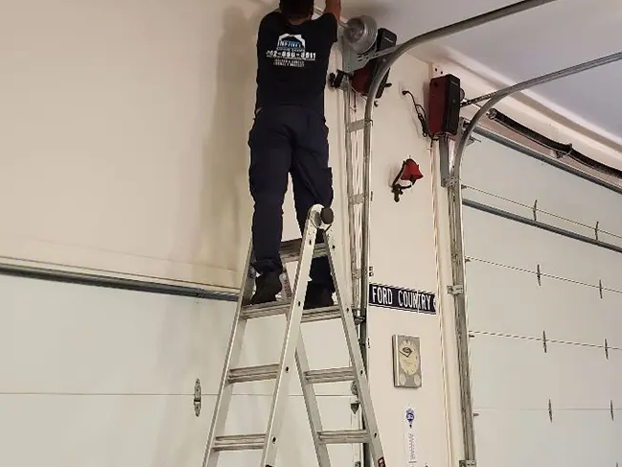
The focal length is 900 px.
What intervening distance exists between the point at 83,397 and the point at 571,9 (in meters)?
3.38

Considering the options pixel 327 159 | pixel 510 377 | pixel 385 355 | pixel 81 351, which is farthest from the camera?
pixel 510 377

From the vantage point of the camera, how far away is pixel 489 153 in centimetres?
607

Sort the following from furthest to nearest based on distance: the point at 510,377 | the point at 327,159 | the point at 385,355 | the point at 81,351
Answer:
the point at 510,377, the point at 385,355, the point at 327,159, the point at 81,351

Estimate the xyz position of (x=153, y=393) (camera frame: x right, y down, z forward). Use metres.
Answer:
(-0.64, 0.66, 3.72)

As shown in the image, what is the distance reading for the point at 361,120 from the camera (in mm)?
5027

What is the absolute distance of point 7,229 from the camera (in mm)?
3329

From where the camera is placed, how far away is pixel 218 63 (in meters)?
4.29

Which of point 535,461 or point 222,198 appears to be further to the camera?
point 535,461

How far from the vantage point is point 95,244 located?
362 cm

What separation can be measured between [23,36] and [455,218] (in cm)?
297

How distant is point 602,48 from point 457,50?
3.04 ft

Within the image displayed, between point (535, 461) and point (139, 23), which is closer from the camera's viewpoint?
point (139, 23)

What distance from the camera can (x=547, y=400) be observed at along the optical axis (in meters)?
6.28

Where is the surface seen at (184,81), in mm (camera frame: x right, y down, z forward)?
(-574, -693, 4115)

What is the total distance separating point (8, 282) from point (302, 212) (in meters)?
1.35

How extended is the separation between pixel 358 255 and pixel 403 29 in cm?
140

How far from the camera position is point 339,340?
4.60m

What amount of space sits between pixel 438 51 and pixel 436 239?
3.81 feet

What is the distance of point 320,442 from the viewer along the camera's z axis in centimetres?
390

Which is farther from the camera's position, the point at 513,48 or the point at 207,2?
the point at 513,48

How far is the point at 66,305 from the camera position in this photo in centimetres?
347

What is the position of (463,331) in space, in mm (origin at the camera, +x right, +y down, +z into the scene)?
(932, 598, 5468)
